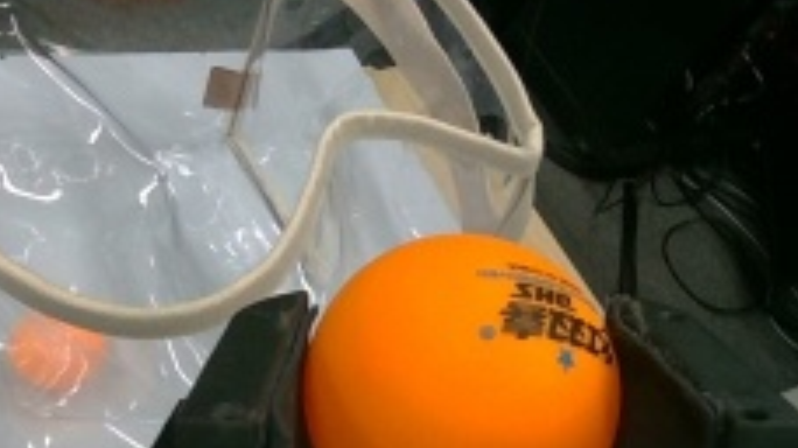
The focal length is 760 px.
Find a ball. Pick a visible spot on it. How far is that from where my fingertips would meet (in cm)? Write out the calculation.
Where the fingertips would meet: at (453, 369), depth ~ 11.2 cm
Ball: at (54, 358), depth ~ 35.1 cm
Forward = object depth - fingertip depth = 35.1 - 11.2 = 23.9 cm
Right of the fingertips ~ -16.5 cm
Down from the fingertips ~ 1.3 cm
Total distance = sqrt(forward**2 + right**2 + down**2) = sqrt(23.9**2 + (-16.5)**2 + 1.3**2) = 29.1 cm
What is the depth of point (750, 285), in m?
1.698
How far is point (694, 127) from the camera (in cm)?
173.6
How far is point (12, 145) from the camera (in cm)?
40.1
